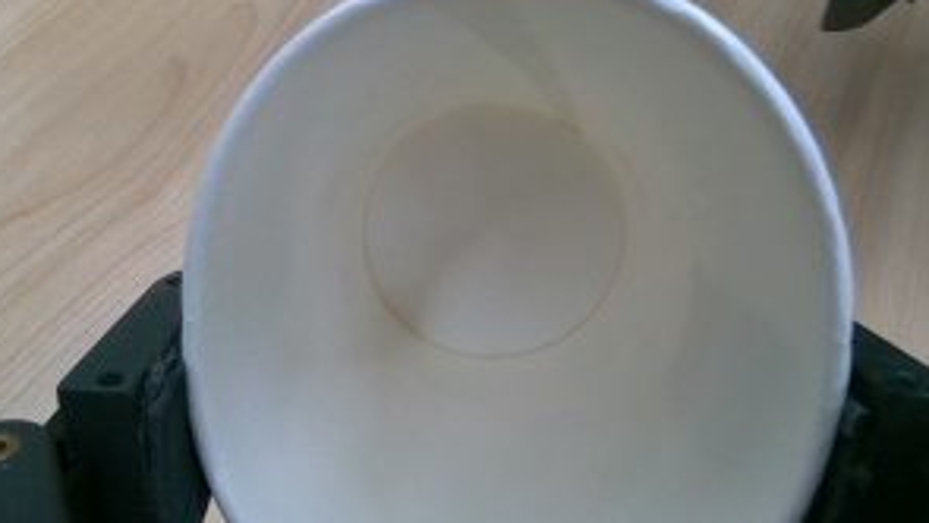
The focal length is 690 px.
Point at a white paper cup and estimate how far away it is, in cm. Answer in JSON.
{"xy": [521, 272], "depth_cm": 11.5}
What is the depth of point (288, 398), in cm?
9.2
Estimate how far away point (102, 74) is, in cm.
24.7
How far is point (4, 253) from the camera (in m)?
0.21
